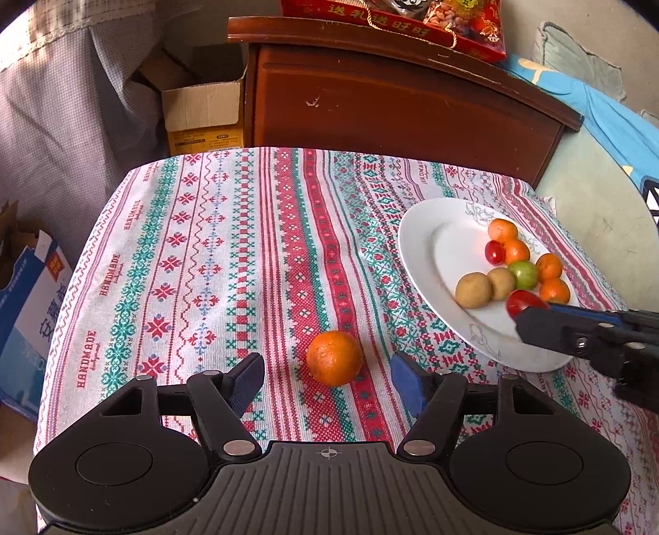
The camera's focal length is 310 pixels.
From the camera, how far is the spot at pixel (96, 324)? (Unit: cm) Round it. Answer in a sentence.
Measured from the camera, the spot at pixel (96, 324) is 16 centimetres away.
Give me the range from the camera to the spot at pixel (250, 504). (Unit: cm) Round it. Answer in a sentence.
Seen from the camera, the spot at pixel (250, 504) lies at a depth of 4 centimetres.
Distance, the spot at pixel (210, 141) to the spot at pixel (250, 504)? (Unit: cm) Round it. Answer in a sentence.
The spot at pixel (210, 141) and the spot at pixel (250, 504) are 51 centimetres apart.
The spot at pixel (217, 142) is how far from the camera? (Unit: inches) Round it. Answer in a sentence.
From where the picture was taken, the spot at pixel (217, 142) is about 17 inches away.
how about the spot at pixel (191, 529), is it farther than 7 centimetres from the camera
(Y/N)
N
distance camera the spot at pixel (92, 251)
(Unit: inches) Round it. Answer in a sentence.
Seen from the camera, the spot at pixel (92, 251) lies at a depth of 8 inches.
